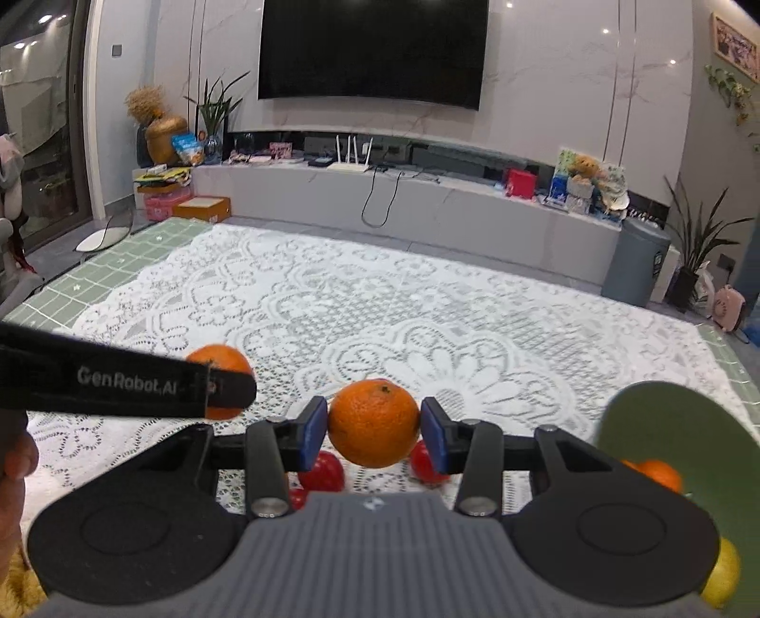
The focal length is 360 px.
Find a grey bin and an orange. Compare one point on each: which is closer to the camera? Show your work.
Grey bin: pixel (642, 243), depth ≈ 116.8 cm
Orange: pixel (373, 421), depth ≈ 12.8 cm
Depths: 12.8 < 116.8
Closer: orange
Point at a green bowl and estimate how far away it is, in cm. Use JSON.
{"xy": [666, 421], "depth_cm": 19.8}
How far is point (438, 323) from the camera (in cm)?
39.0
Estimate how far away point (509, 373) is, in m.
0.326
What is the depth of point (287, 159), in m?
1.881
